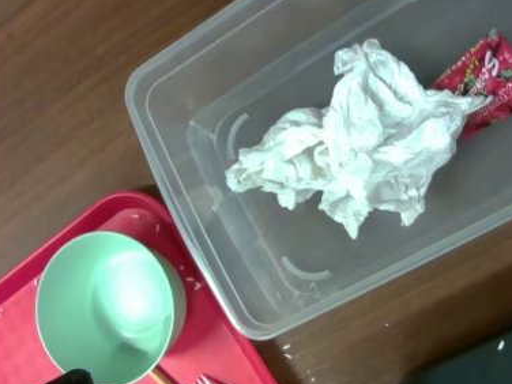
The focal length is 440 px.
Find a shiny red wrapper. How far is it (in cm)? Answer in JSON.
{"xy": [492, 72], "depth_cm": 30.7}
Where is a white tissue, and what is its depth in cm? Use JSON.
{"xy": [358, 150], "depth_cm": 30.5}
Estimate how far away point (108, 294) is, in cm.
38.0
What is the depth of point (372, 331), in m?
0.340
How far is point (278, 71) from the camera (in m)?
0.352
